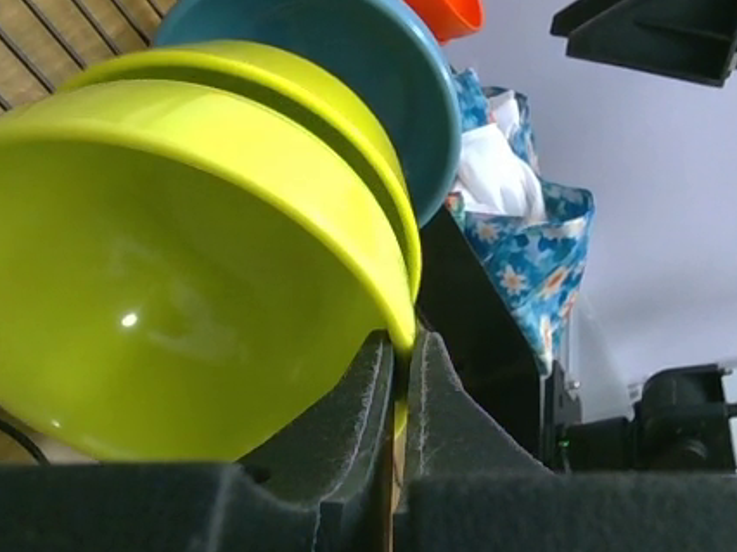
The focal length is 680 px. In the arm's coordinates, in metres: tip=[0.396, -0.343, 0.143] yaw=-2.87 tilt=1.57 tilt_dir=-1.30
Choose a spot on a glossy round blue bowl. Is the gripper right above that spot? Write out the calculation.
Glossy round blue bowl: pixel (320, 11)
Where the gripper would land: (175, 423)
Offset right in the picture ≈ -0.019 m (measured parallel to the ground, though from here the point appears right of the landing spot)
Offset up in the picture ≈ 0.133 m
Picture right, in the arm's axes = (cos(yaw), sin(yaw)) = (cos(-2.87), sin(-2.87)) = (-0.963, -0.268)
Picture up, in the arm's axes = (-sin(yaw), cos(yaw)) = (0.268, -0.963)
Move = offset right × picture right + offset up × picture up = -0.019 × (-0.963, -0.268) + 0.133 × (0.268, -0.963) = (0.054, -0.123) m
New position = tip + move = (0.396, -0.343) + (0.054, -0.123) = (0.450, -0.466) m
Distance to move = √(0.054² + (-0.123)²) = 0.134 m
Lined up (within 0.02 m)? 0.134 ≥ 0.02, so no
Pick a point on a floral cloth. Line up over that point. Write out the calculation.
Floral cloth: pixel (531, 262)
Where the gripper would land: (175, 423)
Offset right in the picture ≈ 0.235 m
Offset up in the picture ≈ 0.215 m
Picture right, in the arm's axes = (cos(yaw), sin(yaw)) = (cos(-2.87), sin(-2.87)) = (-0.963, -0.268)
Picture up, in the arm's axes = (-sin(yaw), cos(yaw)) = (0.268, -0.963)
Move = offset right × picture right + offset up × picture up = 0.235 × (-0.963, -0.268) + 0.215 × (0.268, -0.963) = (-0.169, -0.270) m
New position = tip + move = (0.396, -0.343) + (-0.169, -0.270) = (0.227, -0.613) m
Distance to move = √((-0.169)² + (-0.270)²) = 0.319 m
Lined up before moving (within 0.02 m)? 0.319 ≥ 0.02, so no
